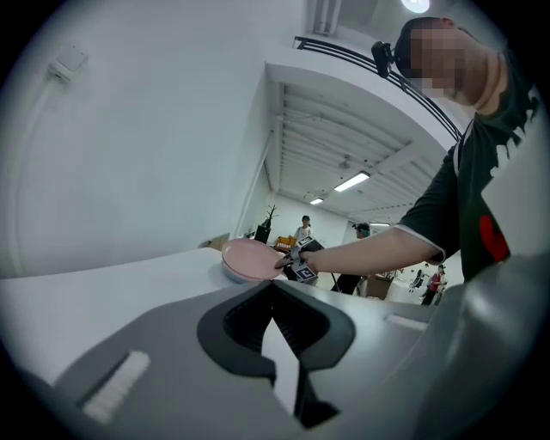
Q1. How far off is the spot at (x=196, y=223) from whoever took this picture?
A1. Depth: 82.3 cm.

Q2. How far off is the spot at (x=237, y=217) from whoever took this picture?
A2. Depth: 178.9 cm.

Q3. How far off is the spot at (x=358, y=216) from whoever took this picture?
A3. Depth: 468.8 cm.

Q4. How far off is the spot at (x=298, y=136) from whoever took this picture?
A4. Depth: 209.9 cm.

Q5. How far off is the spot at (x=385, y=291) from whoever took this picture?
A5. Depth: 236.8 cm.

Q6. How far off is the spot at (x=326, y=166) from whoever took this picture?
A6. Depth: 279.5 cm.

